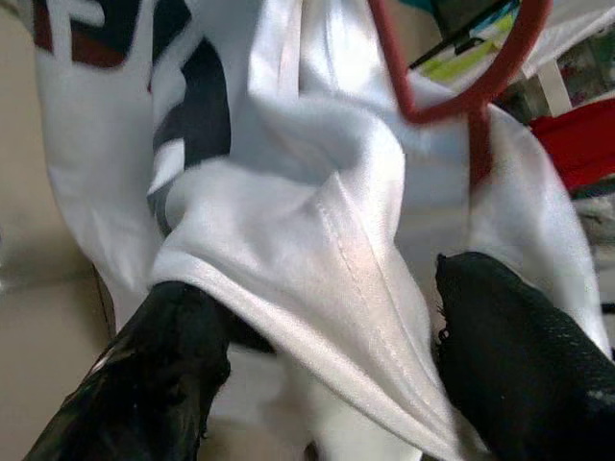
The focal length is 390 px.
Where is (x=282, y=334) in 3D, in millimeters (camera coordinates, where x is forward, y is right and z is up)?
(68, -5, -20)

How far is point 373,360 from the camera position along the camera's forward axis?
6.8 centimetres

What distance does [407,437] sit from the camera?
7.0 cm

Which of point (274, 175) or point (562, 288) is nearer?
point (562, 288)

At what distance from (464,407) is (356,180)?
49 mm

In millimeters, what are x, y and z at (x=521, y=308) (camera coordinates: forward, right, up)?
(68, 38, -15)

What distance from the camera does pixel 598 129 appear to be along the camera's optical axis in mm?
833

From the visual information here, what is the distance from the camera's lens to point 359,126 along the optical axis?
9.4 centimetres

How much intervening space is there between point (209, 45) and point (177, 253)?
5.13 inches

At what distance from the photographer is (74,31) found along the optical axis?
224 mm

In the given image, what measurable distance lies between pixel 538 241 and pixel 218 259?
0.073 meters

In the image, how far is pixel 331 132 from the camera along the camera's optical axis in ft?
0.343

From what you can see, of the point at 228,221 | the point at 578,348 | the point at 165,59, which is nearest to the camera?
the point at 578,348

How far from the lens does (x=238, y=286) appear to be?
0.234ft

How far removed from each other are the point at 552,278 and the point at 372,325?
4.7cm

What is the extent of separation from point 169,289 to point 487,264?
0.202 ft

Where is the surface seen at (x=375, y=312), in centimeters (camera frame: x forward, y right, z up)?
(7.0, 1.2, -1.6)

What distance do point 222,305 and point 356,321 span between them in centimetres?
2.5

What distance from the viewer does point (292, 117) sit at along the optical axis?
0.122 metres

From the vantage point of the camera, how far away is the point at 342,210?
7.6cm

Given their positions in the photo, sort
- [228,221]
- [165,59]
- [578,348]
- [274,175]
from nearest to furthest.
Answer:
[578,348] < [228,221] < [274,175] < [165,59]

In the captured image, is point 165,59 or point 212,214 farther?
point 165,59

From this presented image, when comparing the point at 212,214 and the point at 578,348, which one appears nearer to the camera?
the point at 578,348
